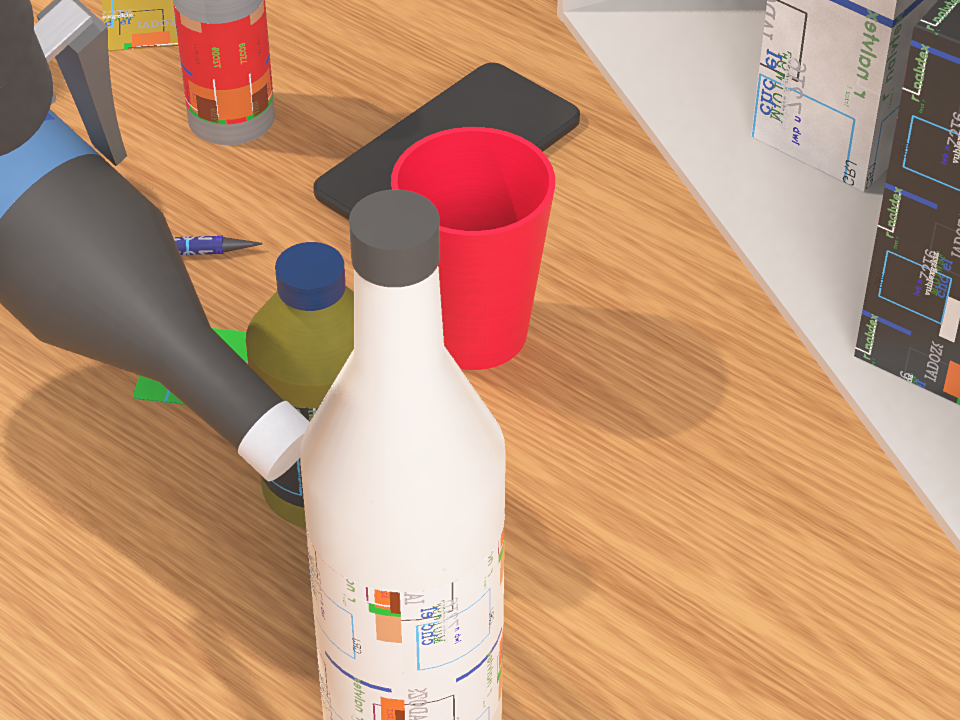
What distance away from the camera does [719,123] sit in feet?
3.943

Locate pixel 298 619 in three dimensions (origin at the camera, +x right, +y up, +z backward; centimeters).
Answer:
(-8.2, -11.8, -96.8)

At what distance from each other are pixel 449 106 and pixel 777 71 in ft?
0.616

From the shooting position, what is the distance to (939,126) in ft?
3.121

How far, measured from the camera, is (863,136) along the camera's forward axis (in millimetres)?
1137

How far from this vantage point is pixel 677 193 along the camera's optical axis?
1171 mm

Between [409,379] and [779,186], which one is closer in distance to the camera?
[409,379]

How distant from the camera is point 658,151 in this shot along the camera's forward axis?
119.6 centimetres

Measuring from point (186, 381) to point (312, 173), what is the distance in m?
0.314

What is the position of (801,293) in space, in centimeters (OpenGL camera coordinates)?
(16.7, 3.4, -110.6)

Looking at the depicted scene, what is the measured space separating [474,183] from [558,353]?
0.317ft

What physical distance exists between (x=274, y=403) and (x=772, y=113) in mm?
404

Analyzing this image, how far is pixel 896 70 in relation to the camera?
1114 millimetres

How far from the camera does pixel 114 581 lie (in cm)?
98.3

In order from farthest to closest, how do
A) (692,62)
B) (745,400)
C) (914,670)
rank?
(692,62), (745,400), (914,670)

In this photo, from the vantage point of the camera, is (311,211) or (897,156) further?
(311,211)

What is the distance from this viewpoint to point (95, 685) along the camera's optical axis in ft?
3.092
